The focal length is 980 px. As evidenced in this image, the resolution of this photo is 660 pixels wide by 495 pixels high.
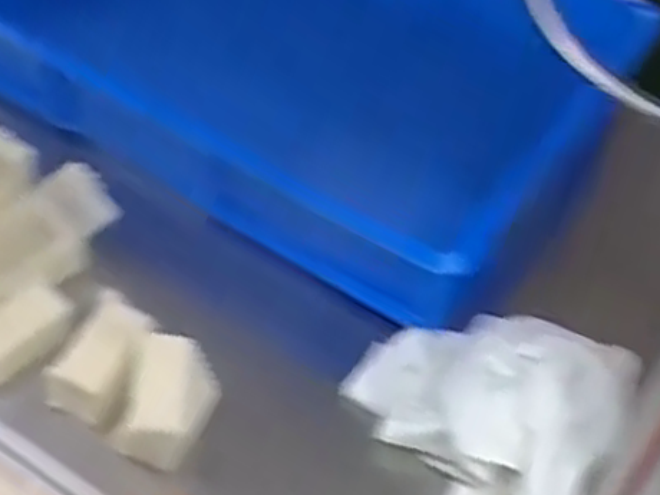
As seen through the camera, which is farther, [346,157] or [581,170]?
[346,157]

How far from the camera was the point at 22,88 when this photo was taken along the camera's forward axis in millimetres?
837

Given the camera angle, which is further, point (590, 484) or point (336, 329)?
point (336, 329)

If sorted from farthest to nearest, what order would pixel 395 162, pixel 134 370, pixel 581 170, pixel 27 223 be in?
pixel 395 162
pixel 581 170
pixel 27 223
pixel 134 370

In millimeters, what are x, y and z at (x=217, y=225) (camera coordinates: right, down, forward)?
(-95, -18, 821)

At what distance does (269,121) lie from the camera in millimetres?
1211

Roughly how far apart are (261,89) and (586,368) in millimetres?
646

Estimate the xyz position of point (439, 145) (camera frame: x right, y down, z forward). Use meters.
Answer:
(0.123, -0.114, 1.100)

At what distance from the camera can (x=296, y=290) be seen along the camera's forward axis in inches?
31.37

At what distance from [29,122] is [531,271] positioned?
1.788ft

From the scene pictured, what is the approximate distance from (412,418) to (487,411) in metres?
0.052

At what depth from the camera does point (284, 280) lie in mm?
801

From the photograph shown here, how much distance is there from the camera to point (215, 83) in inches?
48.32

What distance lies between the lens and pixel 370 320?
0.761 metres

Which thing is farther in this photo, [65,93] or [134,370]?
[65,93]

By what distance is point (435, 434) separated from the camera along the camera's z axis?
66.1 cm

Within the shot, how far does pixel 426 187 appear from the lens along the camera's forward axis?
113.9 centimetres

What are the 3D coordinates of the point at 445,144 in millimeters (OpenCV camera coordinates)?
(129, -116, 1096)

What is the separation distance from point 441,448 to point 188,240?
301 millimetres

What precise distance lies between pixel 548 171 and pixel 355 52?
271 mm

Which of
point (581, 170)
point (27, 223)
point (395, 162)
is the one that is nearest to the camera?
point (27, 223)

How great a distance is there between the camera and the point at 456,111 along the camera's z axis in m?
1.073

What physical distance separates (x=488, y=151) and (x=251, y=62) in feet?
1.068
